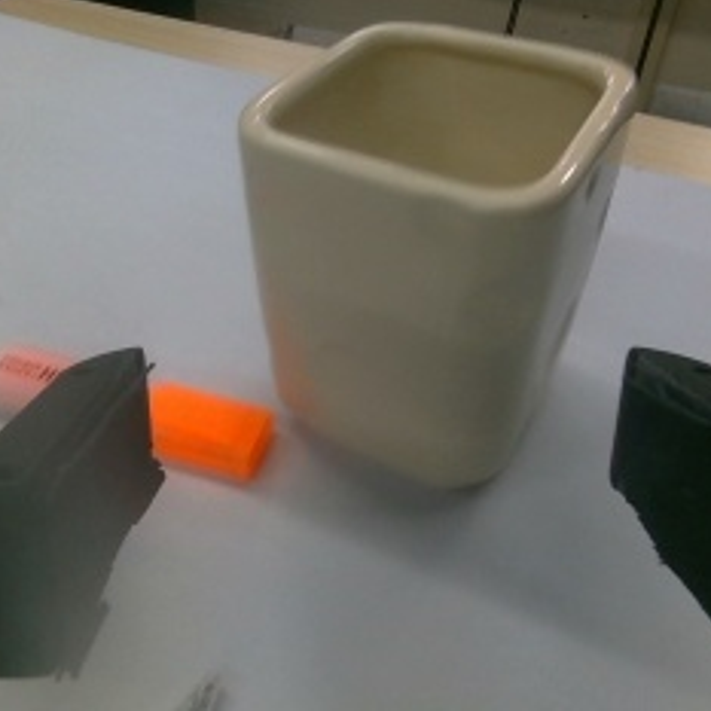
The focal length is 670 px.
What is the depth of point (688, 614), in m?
0.179
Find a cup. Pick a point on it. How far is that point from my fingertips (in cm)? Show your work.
Where the fingertips would meet: at (377, 382), depth ≈ 11.2 cm
Cup: at (431, 147), depth ≈ 20.7 cm
Forward = object depth - fingertip depth = 20.7 - 11.2 = 9.5 cm
Right of the fingertips ≈ 2.4 cm
Down from the fingertips ≈ -6.8 cm
Straight-line distance = √(forward² + right² + down²) = √(9.5² + 2.4² + (-6.8)²) = 11.9 cm
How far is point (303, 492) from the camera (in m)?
0.209
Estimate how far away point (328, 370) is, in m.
0.194
